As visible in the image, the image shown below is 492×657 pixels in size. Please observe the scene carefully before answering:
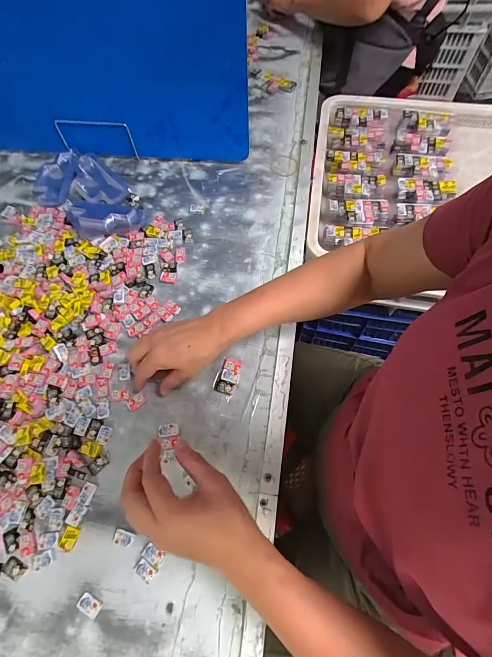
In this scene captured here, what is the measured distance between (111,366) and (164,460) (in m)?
0.16

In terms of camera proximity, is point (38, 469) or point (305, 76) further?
point (305, 76)

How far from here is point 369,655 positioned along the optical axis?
0.27 meters

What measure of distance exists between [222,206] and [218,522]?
533 millimetres

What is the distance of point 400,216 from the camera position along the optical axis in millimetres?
661

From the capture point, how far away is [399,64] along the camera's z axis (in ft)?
2.92

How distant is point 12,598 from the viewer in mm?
403

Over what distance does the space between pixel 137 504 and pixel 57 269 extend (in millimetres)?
431

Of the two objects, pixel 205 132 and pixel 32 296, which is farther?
pixel 205 132

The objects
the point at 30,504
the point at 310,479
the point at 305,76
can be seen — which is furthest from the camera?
the point at 305,76

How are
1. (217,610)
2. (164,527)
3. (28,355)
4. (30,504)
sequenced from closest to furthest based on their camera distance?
(164,527), (217,610), (30,504), (28,355)

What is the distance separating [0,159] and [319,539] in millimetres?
965

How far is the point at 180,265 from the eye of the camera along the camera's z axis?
0.59 metres

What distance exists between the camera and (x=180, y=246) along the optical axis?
0.60 m

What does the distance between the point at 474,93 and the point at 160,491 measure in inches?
93.68

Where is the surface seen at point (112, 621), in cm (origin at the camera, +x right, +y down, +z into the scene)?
(-15.6, 34.4, 39.3)

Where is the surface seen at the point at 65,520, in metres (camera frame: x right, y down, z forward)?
(-0.231, 0.246, 0.429)

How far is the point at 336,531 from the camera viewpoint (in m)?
0.42

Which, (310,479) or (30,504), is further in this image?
(310,479)

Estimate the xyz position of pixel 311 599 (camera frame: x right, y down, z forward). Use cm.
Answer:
(5.6, 23.3, 28.8)

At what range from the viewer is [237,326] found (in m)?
0.42

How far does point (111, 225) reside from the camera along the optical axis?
588 mm

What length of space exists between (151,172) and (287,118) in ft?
1.05
